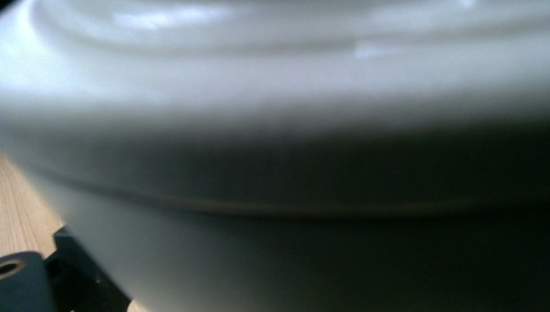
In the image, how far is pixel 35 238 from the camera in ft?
0.632

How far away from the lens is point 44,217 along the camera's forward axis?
0.208 m

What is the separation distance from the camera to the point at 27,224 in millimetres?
205
